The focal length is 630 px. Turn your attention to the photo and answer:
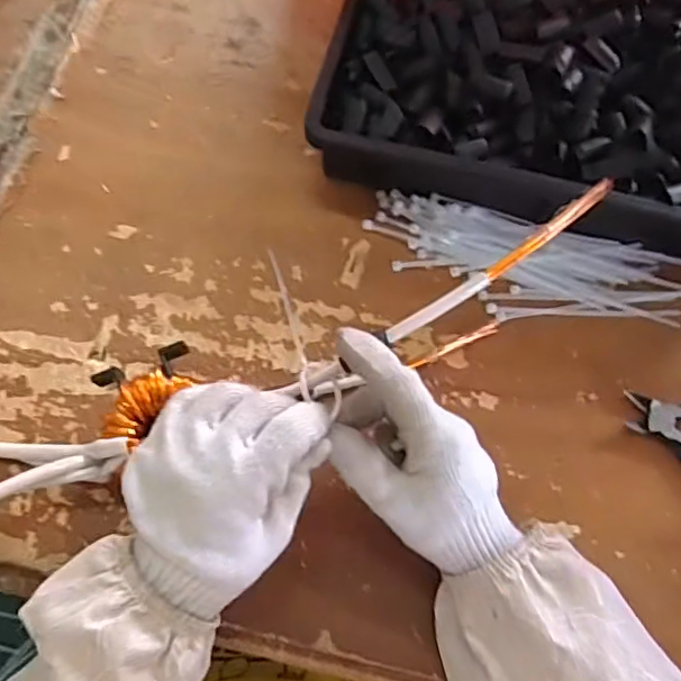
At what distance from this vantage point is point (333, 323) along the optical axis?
0.47 m

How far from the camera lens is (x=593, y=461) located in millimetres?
438

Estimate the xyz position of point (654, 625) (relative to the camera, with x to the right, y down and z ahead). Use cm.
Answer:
(20.2, 18.4, 40.6)

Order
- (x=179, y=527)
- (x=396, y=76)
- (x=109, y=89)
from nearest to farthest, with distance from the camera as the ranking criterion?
(x=179, y=527) → (x=396, y=76) → (x=109, y=89)

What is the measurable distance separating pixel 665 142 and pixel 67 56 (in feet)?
1.59

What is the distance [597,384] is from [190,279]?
0.31m

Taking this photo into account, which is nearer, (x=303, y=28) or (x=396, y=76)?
(x=396, y=76)

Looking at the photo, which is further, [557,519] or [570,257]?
[570,257]

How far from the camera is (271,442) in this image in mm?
306

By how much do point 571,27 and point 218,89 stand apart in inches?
11.19

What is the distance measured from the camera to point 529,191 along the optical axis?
462 millimetres

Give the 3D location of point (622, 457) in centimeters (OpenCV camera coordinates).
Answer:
(19.4, 8.2, 43.8)

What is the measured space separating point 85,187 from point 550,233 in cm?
35.2

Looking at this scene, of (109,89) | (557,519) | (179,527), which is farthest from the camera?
(109,89)

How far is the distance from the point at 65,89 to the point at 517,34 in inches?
14.40

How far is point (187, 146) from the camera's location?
51.4 centimetres

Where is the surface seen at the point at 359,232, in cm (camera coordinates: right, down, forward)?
(1.4, -8.4, 49.4)

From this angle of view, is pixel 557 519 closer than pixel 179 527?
No

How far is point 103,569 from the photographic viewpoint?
12.73 inches

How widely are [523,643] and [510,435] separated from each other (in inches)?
5.65

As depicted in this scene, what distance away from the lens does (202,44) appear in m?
0.56

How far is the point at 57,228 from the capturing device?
1.581 feet

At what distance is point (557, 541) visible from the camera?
0.38m
